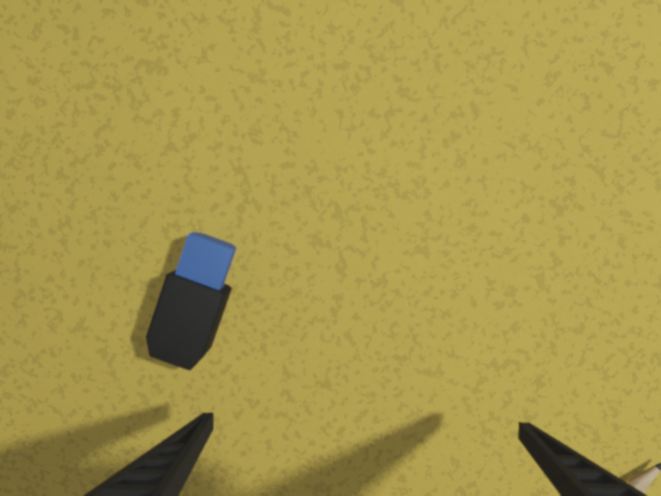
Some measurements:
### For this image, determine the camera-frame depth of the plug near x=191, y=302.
0.143 m.

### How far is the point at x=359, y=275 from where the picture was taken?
0.154 m.

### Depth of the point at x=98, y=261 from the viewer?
0.155 m.

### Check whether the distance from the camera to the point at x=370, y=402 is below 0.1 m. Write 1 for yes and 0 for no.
0

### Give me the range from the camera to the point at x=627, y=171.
0.149 m.

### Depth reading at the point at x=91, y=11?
0.146 m.

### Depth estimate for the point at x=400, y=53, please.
0.146 m.

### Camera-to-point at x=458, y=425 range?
0.160 m.

